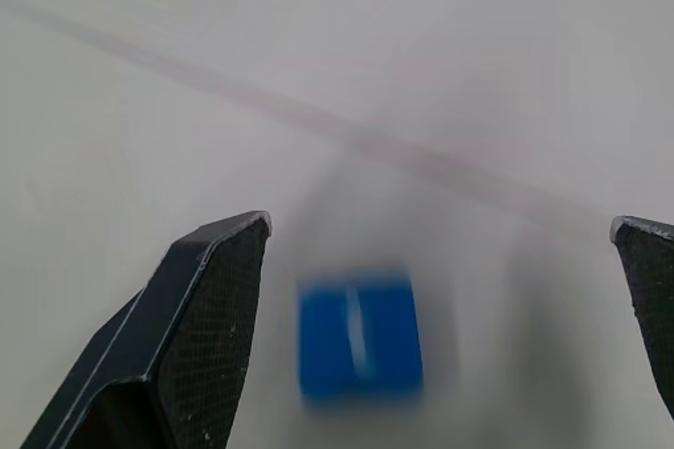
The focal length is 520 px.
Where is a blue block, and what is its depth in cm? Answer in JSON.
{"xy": [358, 334], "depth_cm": 11.6}
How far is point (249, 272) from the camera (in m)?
0.092
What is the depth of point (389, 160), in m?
0.170
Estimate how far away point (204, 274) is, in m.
0.070
